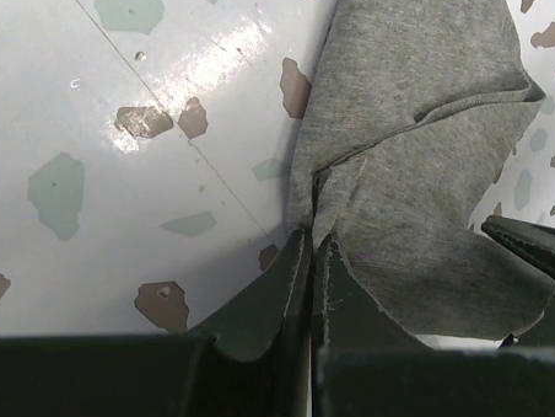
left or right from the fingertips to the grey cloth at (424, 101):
right
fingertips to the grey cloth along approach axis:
0.050 m
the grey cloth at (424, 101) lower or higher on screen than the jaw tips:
higher
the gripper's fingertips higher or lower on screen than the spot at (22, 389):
higher
